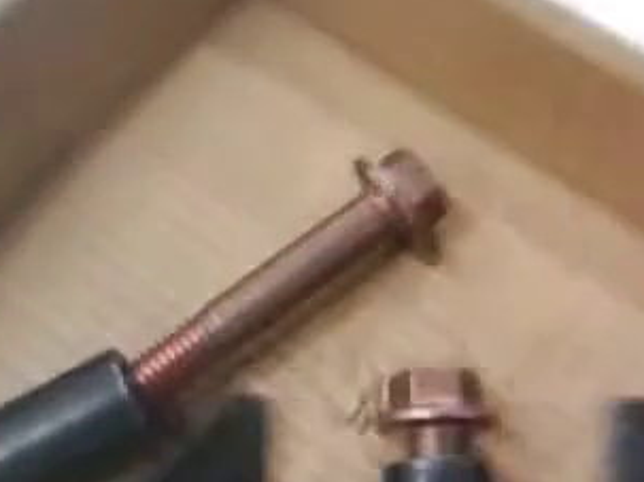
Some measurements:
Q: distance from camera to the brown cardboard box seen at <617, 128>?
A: Estimated at 17.6 cm.
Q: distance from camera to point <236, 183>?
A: Estimated at 21.1 cm.
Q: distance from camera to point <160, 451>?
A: Estimated at 19.5 cm.
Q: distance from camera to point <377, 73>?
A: Estimated at 21.6 cm.
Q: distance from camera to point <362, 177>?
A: Estimated at 20.6 cm.
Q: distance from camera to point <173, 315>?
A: Estimated at 20.3 cm.
